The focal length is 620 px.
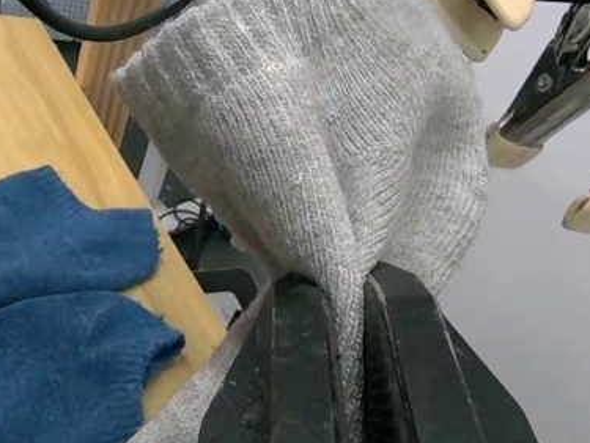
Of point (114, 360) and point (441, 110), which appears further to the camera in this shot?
point (114, 360)

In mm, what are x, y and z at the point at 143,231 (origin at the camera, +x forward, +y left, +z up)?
(340, 84, -6)

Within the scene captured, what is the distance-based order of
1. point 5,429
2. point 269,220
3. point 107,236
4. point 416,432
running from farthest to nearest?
point 107,236
point 5,429
point 269,220
point 416,432

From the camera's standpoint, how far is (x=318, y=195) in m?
0.088

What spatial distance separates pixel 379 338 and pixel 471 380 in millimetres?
13

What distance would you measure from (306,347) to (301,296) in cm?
1.1

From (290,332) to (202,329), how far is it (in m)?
0.243

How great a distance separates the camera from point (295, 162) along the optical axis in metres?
0.088

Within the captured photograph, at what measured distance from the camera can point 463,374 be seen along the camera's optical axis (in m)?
0.069

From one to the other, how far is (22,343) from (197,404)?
0.198 meters

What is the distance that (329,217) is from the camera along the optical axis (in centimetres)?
8.8

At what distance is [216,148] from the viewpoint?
0.091 m

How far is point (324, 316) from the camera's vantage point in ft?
0.257

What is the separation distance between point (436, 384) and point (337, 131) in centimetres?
4.7

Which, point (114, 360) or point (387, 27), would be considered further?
point (114, 360)

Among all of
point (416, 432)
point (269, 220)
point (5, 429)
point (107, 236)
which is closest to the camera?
point (416, 432)

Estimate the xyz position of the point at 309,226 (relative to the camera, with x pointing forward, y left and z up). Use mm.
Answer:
(87, -2, -1)

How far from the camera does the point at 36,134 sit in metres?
0.388

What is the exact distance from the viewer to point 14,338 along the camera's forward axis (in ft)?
0.847

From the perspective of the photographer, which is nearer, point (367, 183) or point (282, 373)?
point (282, 373)

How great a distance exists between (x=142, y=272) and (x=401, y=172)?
240mm

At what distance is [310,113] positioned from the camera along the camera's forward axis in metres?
0.093

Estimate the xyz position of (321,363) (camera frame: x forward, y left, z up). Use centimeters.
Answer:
(7.0, -0.3, -1.6)
